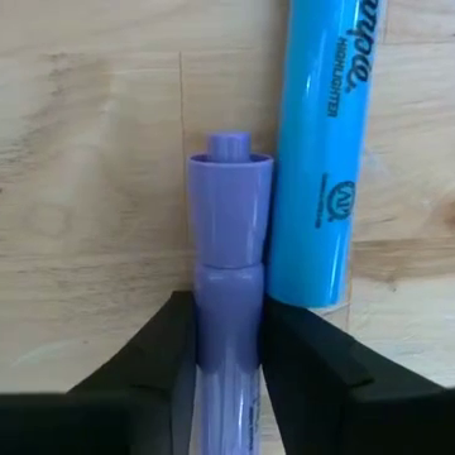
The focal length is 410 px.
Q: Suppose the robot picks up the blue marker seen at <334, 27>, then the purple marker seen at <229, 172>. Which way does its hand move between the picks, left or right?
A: left
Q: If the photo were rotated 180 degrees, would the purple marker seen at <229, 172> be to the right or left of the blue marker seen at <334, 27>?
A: right
